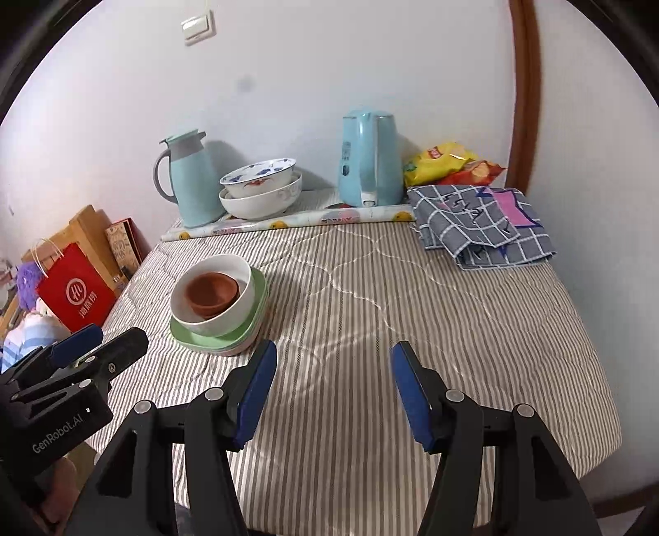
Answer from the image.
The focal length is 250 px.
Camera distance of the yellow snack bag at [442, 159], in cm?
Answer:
48.5 cm.
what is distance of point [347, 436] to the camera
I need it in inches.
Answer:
8.8 in.
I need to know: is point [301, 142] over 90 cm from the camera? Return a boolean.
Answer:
False
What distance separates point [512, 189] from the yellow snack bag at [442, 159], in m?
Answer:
0.174 m.
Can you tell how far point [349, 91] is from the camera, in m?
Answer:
0.476 m.
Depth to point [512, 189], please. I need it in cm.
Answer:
43.4 cm.
